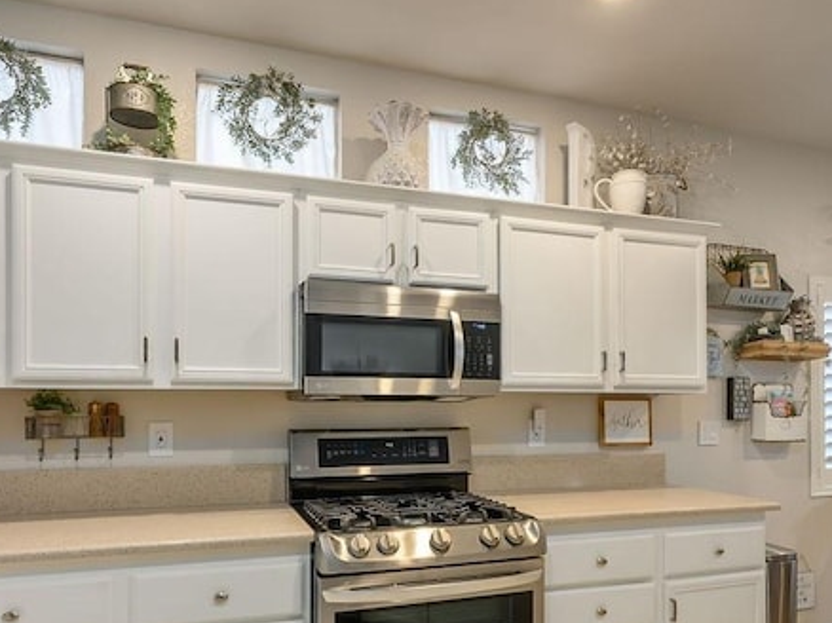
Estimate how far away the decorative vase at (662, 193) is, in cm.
307.4
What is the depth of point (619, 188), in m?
2.959
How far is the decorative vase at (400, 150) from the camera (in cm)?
263.5
